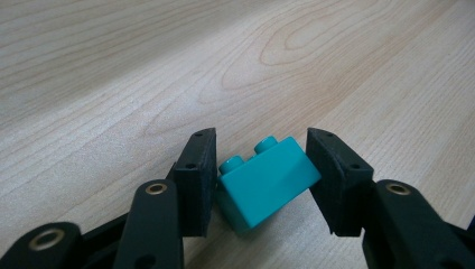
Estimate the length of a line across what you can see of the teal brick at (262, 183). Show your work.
Physical size ≈ 1.7 cm
Edge pixels: (246, 161), (280, 207)
Size in the image = sqrt((280 - 246)^2 + (207 - 161)^2) = 57 px
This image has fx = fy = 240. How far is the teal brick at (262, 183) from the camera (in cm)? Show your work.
Depth = focal length * physical size / size in the image = 240 * 1.7 / 57 = 7.2 cm
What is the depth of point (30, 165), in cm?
9.7
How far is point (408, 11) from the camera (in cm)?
19.0
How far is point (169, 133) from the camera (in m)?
0.114
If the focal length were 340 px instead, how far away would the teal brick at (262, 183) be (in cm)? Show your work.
Depth = focal length * physical size / size in the image = 340 * 1.7 / 57 = 10.1 cm
